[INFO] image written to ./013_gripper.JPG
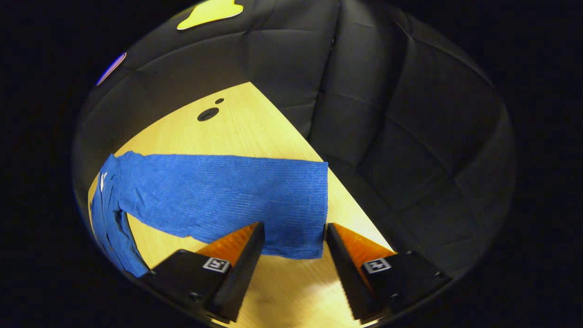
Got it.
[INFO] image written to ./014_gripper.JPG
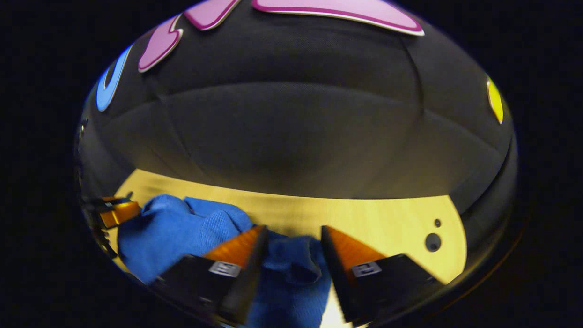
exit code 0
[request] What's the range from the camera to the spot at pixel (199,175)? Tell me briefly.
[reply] That's 0.264 meters.
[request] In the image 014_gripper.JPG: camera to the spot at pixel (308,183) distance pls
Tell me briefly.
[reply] 0.224 meters.
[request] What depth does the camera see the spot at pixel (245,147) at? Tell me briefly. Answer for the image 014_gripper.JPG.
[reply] It's 0.177 meters away.
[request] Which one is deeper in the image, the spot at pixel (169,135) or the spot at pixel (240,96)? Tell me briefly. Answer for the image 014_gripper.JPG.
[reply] The spot at pixel (169,135), by depth.
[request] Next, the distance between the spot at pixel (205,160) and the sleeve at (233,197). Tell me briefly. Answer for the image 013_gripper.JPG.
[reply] Roughly 0.082 meters.
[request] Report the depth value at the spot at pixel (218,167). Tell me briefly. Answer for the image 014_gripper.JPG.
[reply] 0.223 meters or so.
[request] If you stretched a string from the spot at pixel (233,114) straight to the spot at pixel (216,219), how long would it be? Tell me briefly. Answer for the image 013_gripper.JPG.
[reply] approx 0.213 meters
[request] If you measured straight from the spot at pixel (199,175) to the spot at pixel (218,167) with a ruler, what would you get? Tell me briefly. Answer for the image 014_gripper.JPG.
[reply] About 0.083 meters, straight-line.
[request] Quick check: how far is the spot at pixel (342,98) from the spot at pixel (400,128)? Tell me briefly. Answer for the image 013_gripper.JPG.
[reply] It's about 0.232 meters.
